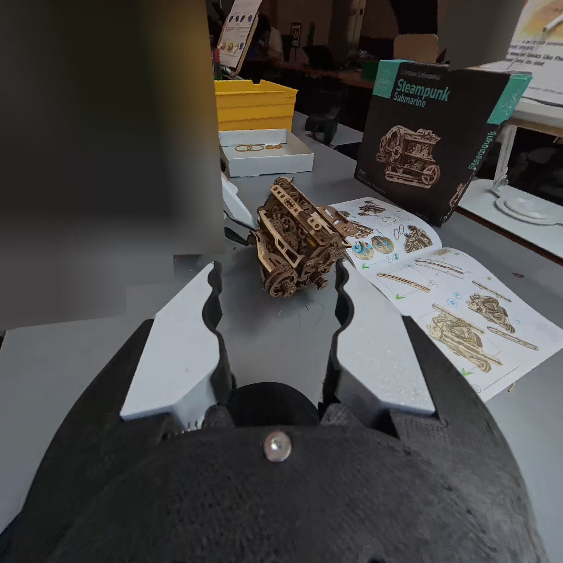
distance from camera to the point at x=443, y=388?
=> Close to 65 mm.
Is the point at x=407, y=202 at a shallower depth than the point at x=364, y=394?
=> Nope
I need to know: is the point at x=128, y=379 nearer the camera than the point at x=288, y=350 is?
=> Yep
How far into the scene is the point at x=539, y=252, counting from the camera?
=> 322 mm, roughly.
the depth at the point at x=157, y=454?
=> It's about 49 mm away.
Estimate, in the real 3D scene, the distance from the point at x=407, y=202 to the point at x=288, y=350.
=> I get 318 mm.
